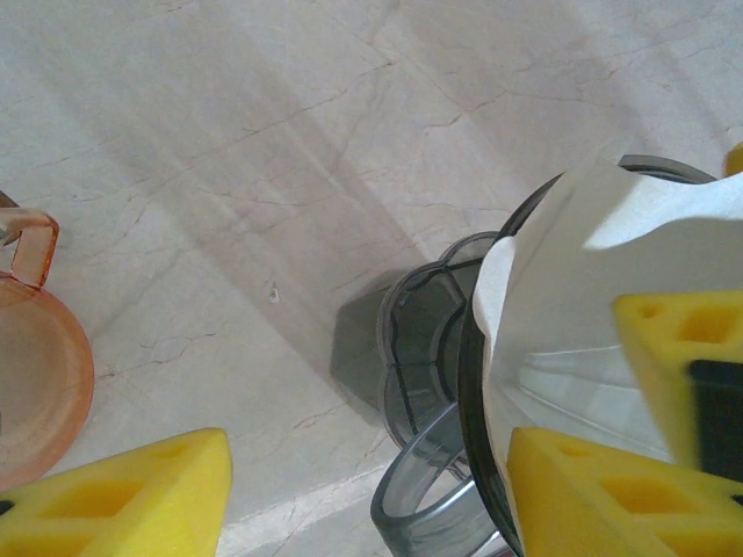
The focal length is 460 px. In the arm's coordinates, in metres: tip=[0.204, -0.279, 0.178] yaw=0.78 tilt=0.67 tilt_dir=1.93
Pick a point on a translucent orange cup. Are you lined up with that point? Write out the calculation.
Translucent orange cup: at (35, 389)
Spot straight below the gripper: (275, 389)
Offset right in the image ≈ -0.110 m
Offset up in the image ≈ 0.004 m
Image right, in the arm's axes = (cos(yaw), sin(yaw)) = (cos(0.78), sin(0.78)) = (0.711, 0.703)
Image up, in the arm's axes = (-sin(yaw), cos(yaw)) = (-0.703, 0.711)
Move = offset right × image right + offset up × image up = -0.110 × (0.711, 0.703) + 0.004 × (-0.703, 0.711) = (-0.081, -0.074) m
Target = tip + move = (0.204, -0.279) + (-0.081, -0.074) = (0.123, -0.353) m
Distance to move = √((-0.081)² + (-0.074)²) = 0.110 m
Lined up (within 0.02 m)? 0.110 ≥ 0.02, so no
